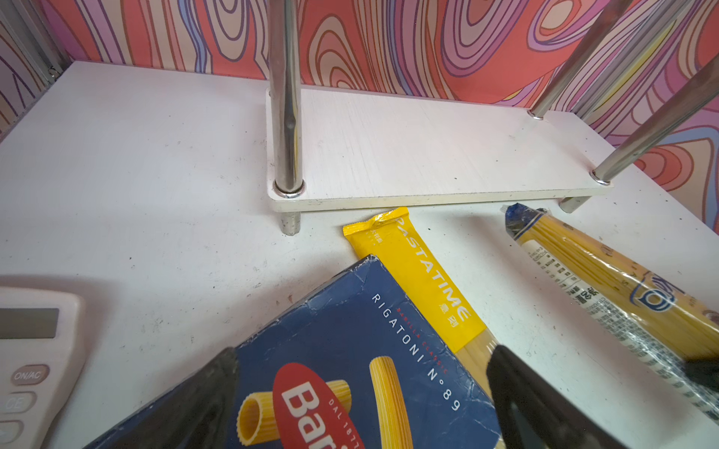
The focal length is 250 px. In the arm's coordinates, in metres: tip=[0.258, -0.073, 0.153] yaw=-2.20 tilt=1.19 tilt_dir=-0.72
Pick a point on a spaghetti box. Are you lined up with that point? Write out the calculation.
Spaghetti box: at (353, 378)
Where the gripper would land, going straight down: (332, 398)
Error right in the image: about 0.012 m
Error up in the image: about 0.010 m
Image right, in the arm's axes = (cos(yaw), sin(yaw)) = (cos(-2.20), sin(-2.20)) = (-0.589, -0.808)
Image up, in the arm's axes = (-sin(yaw), cos(yaw)) = (0.808, -0.589)
Move = error right * image right + error up * image up = 0.012 * (-0.589, -0.808) + 0.010 * (0.808, -0.589) = (0.001, -0.016) m
Goal = tip + move = (0.258, -0.073) + (0.001, -0.016) = (0.259, -0.089) m
Distance to move = sqrt(0.001^2 + (-0.016)^2) = 0.016 m
Lined up (within 0.02 m)? 0.016 < 0.02, so yes
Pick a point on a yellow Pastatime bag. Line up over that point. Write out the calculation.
Yellow Pastatime bag: at (385, 236)
Where the gripper would land, going straight down: (332, 398)
Error right in the image: about 0.056 m
Error up in the image: about 0.148 m
Image right, in the arm's axes = (cos(yaw), sin(yaw)) = (cos(-2.20), sin(-2.20)) = (-0.589, -0.808)
Image up, in the arm's axes = (-sin(yaw), cos(yaw)) = (0.808, -0.589)
Move = error right * image right + error up * image up = 0.056 * (-0.589, -0.808) + 0.148 * (0.808, -0.589) = (0.087, -0.132) m
Goal = tip + move = (0.258, -0.073) + (0.087, -0.132) = (0.345, -0.205) m
Distance to move = sqrt(0.087^2 + (-0.132)^2) = 0.158 m
Lined up before the move (within 0.02 m)? 0.158 >= 0.02, so no
